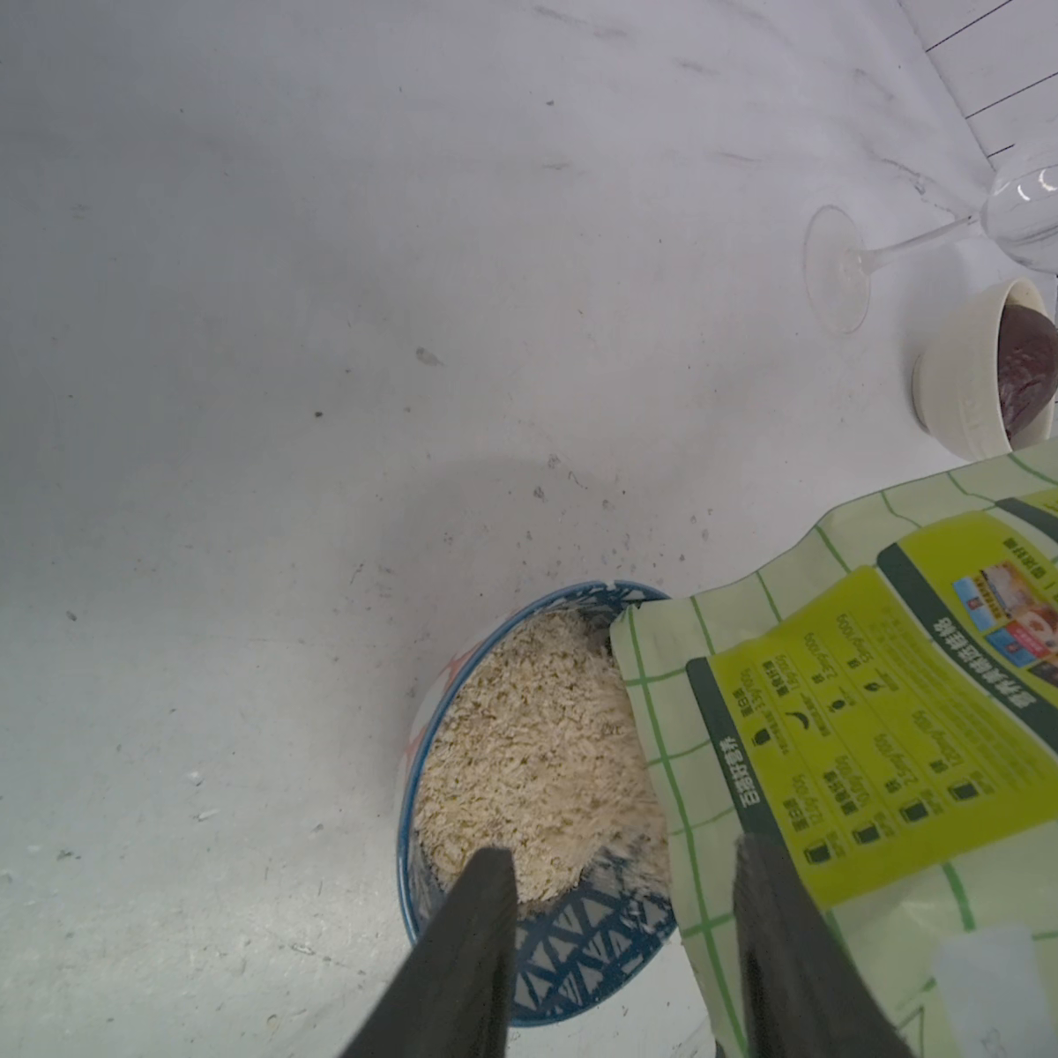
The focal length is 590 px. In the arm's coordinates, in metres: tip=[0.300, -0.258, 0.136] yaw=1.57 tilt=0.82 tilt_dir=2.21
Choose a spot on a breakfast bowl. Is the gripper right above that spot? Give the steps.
Breakfast bowl: at (579, 954)
Spot straight below the gripper: (423, 750)
Offset right in the image ≈ 0.054 m
Offset up in the image ≈ -0.074 m
Image right, in the arm's axes = (cos(yaw), sin(yaw)) = (cos(1.57), sin(1.57)) = (0.001, 1.000)
Image up, in the arm's axes = (-sin(yaw), cos(yaw)) = (-1.000, 0.001)
Move = offset right × image right + offset up × image up = 0.054 × (0.001, 1.000) + (-0.074) × (-1.000, 0.001) = (0.074, 0.054) m
Goal = tip + move = (0.300, -0.258) + (0.074, 0.054) = (0.374, -0.204) m
Length of the move = √(0.074² + 0.054²) = 0.092 m
Lined up (within 0.02 m)? 0.092 ≥ 0.02, so no
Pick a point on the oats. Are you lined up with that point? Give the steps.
Oats: at (531, 751)
Spot straight below the gripper: (423, 750)
Offset right in the image ≈ 0.051 m
Offset up in the image ≈ -0.020 m
Image right, in the arm's axes = (cos(yaw), sin(yaw)) = (cos(1.57), sin(1.57)) = (0.001, 1.000)
Image up, in the arm's axes = (-sin(yaw), cos(yaw)) = (-1.000, 0.001)
Move = offset right × image right + offset up × image up = 0.051 × (0.001, 1.000) + (-0.020) × (-1.000, 0.001) = (0.020, 0.051) m
Goal = tip + move = (0.300, -0.258) + (0.020, 0.051) = (0.320, -0.207) m
Length of the move = √(0.020² + 0.051²) = 0.055 m
Lined up (within 0.02 m)? 0.055 ≥ 0.02, so no
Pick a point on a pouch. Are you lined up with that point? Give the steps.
Pouch: at (1011, 685)
Spot straight below the gripper: (423, 750)
Offset right in the image ≈ 0.100 m
Offset up in the image ≈ 0.016 m
Image right, in the arm's axes = (cos(yaw), sin(yaw)) = (cos(1.57), sin(1.57)) = (0.001, 1.000)
Image up, in the arm's axes = (-sin(yaw), cos(yaw)) = (-1.000, 0.001)
Move = offset right × image right + offset up × image up = 0.100 × (0.001, 1.000) + 0.016 × (-1.000, 0.001) = (-0.016, 0.100) m
Goal = tip + move = (0.300, -0.258) + (-0.016, 0.100) = (0.284, -0.158) m
Length of the move = √((-0.016)² + 0.100²) = 0.101 m
Lined up (within 0.02 m)? 0.101 ≥ 0.02, so no
